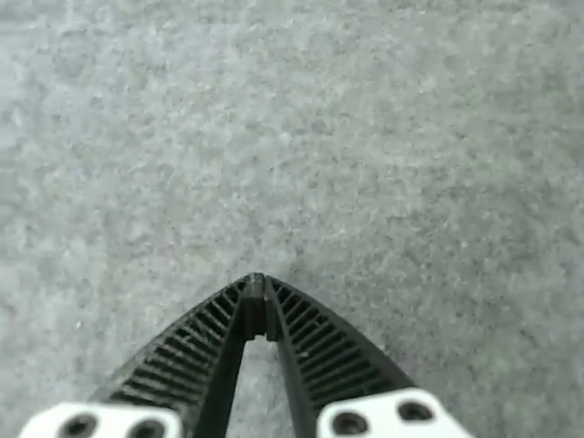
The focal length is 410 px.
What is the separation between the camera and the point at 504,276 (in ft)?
0.440

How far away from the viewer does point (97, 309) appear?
14.5cm

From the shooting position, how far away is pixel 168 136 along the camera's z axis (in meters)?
0.154

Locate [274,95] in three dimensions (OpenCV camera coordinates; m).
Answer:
(-0.003, -0.044, 0.153)

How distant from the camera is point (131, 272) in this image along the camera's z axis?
0.146 meters

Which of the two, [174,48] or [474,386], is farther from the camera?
[174,48]

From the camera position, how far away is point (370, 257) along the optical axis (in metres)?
0.139

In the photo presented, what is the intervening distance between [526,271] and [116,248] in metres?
0.138

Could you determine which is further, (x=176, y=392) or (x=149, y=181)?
(x=149, y=181)

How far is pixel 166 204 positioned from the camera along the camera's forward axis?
0.149m

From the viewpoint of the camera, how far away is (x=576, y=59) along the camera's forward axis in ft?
0.475

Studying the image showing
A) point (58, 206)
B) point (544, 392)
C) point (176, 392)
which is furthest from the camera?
point (58, 206)

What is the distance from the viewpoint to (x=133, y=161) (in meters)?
0.153

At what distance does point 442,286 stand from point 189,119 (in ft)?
0.348

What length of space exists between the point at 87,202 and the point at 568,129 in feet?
0.558

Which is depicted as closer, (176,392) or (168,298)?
(176,392)

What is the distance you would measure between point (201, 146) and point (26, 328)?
89 millimetres

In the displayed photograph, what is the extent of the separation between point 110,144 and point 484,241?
0.136 m

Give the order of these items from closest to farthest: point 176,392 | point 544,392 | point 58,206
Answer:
point 176,392 < point 544,392 < point 58,206

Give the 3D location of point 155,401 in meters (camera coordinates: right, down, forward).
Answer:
(-0.024, 0.035, 0.078)

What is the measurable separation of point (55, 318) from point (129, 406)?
88mm

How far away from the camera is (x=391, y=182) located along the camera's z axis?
0.467ft

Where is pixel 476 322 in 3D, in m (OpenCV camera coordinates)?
(0.062, 0.034, 0.133)
